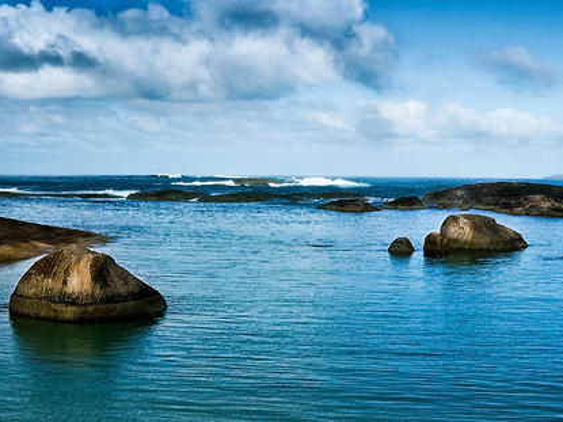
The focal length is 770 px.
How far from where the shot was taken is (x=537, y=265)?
97.9 feet

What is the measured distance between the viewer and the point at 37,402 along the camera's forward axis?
1149 cm

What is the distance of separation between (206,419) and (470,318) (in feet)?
32.8

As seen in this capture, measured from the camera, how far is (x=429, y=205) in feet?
262

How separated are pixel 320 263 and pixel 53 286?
1453 cm

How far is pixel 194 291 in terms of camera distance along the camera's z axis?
21959mm

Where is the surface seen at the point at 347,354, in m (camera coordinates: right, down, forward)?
(1.25, 2.75, 14.80)

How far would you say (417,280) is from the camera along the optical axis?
25750 millimetres

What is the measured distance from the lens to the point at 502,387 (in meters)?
12.7

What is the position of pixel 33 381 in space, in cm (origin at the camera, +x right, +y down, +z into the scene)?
(-415, 286, 1251)

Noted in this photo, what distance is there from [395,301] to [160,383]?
1014cm

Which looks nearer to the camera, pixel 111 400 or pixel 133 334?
pixel 111 400

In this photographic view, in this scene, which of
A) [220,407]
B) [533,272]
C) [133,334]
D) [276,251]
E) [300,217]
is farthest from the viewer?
[300,217]

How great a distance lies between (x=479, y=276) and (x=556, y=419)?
15.9m

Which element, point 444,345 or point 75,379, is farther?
point 444,345

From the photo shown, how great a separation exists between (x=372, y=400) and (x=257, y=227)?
3723 centimetres

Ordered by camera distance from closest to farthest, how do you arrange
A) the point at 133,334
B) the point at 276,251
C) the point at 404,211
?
the point at 133,334
the point at 276,251
the point at 404,211

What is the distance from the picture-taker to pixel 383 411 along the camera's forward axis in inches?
449

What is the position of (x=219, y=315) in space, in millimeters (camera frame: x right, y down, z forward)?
(-1512, 2514, 18360)

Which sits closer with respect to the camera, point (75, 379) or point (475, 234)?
point (75, 379)

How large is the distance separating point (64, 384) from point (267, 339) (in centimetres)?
478

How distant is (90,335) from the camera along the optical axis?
15556 mm

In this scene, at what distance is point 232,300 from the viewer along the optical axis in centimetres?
2059
